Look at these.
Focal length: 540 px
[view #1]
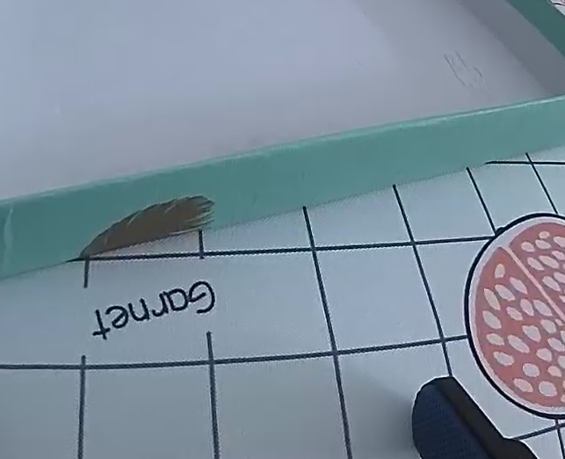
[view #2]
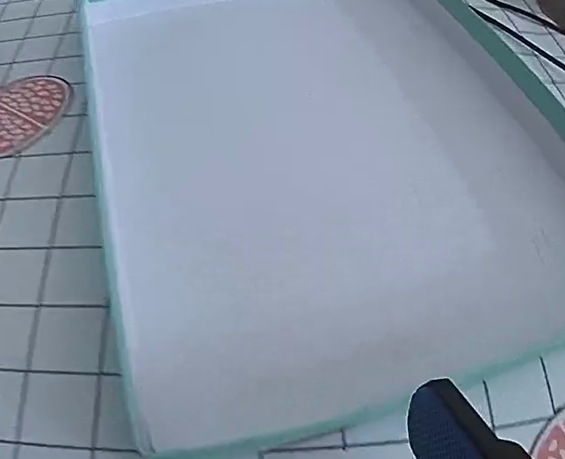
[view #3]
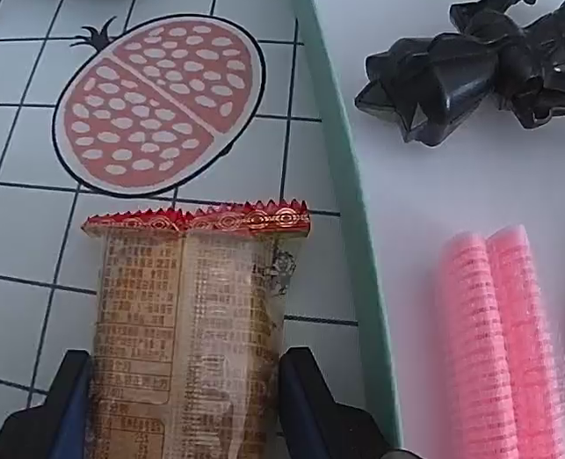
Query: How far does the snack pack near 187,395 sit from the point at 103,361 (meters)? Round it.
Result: 0.02 metres
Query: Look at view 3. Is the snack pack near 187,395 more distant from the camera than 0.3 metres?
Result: no
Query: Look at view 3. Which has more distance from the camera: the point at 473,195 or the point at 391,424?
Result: the point at 473,195
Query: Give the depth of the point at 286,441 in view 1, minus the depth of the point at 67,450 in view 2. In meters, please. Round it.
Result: -0.06 metres
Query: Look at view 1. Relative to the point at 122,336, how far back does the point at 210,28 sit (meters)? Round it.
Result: 0.07 metres
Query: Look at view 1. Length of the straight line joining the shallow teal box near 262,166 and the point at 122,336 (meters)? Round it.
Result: 0.05 metres
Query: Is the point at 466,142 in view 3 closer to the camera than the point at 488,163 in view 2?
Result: yes
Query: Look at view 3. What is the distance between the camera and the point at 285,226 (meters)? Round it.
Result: 0.13 metres
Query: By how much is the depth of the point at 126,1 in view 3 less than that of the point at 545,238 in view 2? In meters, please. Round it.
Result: 0.07 metres
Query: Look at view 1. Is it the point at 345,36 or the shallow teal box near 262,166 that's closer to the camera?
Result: the shallow teal box near 262,166
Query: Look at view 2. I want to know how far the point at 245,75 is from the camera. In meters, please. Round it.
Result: 0.30 metres
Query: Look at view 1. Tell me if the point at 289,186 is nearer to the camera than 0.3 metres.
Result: yes
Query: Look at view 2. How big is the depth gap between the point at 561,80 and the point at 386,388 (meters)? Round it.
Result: 0.13 metres
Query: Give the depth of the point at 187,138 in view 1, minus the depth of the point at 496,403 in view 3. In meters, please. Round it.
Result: 0.05 metres
